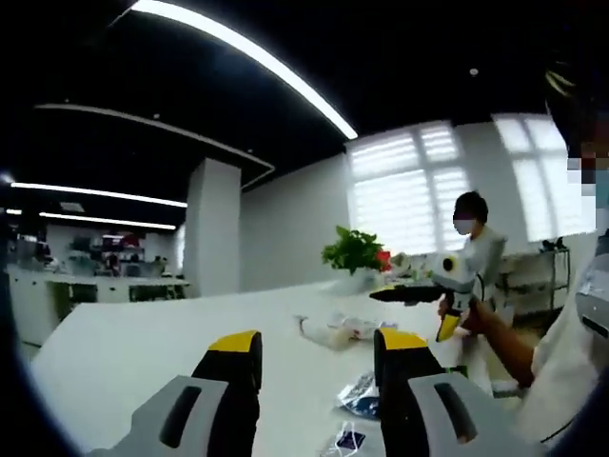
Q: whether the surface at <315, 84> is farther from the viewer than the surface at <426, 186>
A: No.
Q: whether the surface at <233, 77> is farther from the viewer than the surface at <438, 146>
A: No.
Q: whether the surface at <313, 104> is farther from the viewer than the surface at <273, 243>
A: No.
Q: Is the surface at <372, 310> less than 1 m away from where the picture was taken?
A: Yes.
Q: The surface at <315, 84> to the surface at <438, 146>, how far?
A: 1.77 m.
